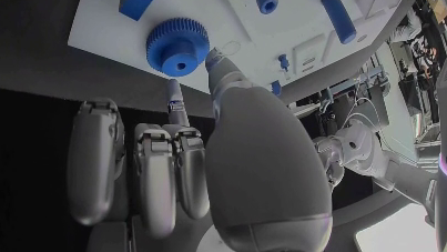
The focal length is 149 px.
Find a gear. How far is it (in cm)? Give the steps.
Position in the image: (177, 45)
Edge pixels: (177, 18), (177, 77)
Size in pixels = 77 − 18 = 59 px
True size ≈ 4.8 cm
Distance = focal length × true size ÷ size in pixels = 149 × 4.8 ÷ 59 = 12.1 cm
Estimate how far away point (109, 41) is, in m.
0.106
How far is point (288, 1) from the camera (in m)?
0.097
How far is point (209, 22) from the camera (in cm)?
12.3
